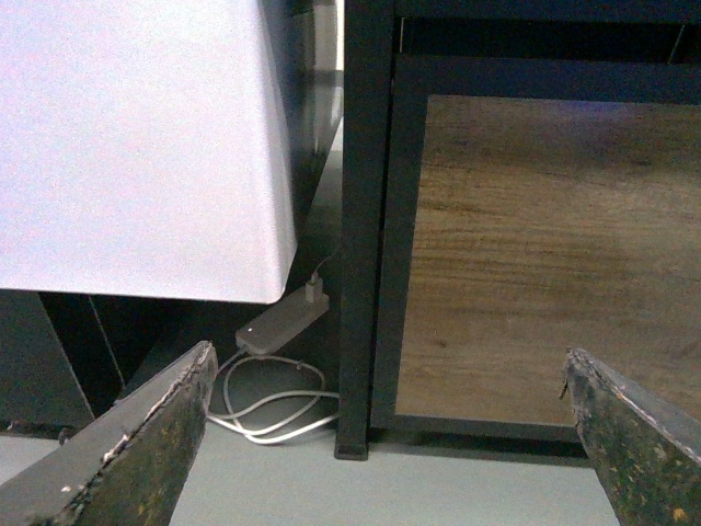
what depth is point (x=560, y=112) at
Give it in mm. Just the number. 355
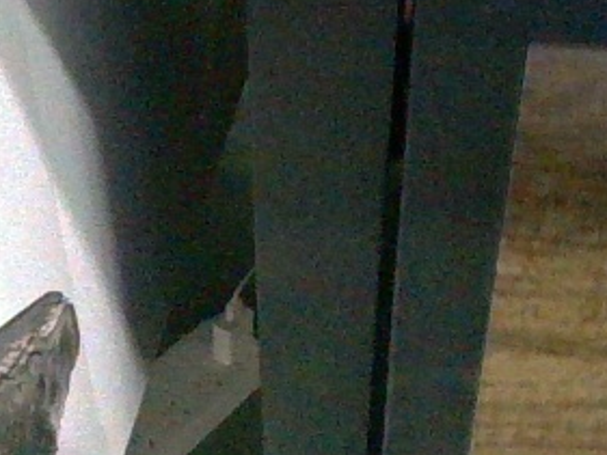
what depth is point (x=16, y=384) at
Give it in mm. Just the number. 86
